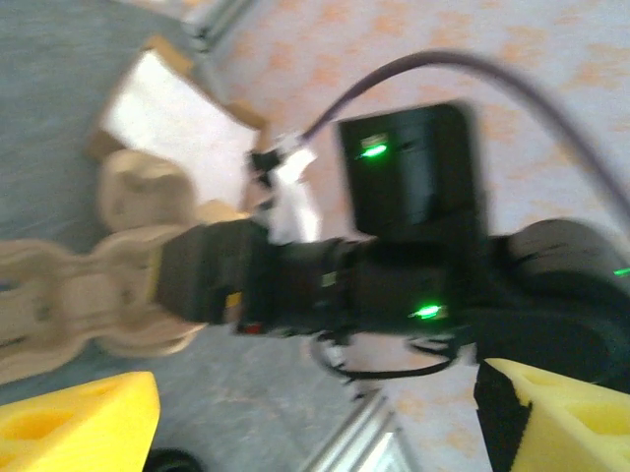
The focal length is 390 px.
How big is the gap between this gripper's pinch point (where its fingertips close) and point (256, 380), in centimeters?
43.4

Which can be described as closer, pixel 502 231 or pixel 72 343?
pixel 72 343

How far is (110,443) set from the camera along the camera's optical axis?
7.5cm

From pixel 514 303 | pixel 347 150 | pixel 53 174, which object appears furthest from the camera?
pixel 53 174

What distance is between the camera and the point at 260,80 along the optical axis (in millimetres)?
708

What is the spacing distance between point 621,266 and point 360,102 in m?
0.498

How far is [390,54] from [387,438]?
613 millimetres

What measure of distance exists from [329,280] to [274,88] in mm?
567

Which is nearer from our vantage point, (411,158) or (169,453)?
(411,158)

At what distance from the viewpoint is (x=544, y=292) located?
0.532 ft

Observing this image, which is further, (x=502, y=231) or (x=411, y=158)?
(x=502, y=231)

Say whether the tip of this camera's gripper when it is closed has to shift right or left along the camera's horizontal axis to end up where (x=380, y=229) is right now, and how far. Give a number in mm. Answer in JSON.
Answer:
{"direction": "right", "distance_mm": 33}

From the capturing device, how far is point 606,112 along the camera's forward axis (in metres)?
0.447

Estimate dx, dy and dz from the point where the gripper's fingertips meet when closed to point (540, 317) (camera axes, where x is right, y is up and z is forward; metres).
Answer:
(0.092, 0.002, 0.061)

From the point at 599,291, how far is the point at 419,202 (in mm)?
80

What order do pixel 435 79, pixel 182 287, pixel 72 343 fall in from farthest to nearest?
pixel 435 79
pixel 72 343
pixel 182 287

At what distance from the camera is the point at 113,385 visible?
0.265 ft

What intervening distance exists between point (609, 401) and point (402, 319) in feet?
0.423

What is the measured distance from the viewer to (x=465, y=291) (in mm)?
185

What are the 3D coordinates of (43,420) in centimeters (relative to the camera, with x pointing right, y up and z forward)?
(-5.0, -3.4, 7.2)

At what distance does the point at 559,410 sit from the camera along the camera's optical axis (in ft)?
0.215

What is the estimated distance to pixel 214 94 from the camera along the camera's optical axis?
0.615 metres

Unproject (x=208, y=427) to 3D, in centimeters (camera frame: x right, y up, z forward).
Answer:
(-11.2, -20.9, 42.3)

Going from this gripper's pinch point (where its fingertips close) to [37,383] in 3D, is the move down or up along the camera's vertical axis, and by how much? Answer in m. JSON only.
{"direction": "down", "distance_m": 0.090}

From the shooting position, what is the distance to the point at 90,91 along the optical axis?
18.59 inches

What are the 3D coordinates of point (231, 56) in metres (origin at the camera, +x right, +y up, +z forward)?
(-0.149, 0.343, 0.732)

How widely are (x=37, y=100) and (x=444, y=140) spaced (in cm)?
44.8
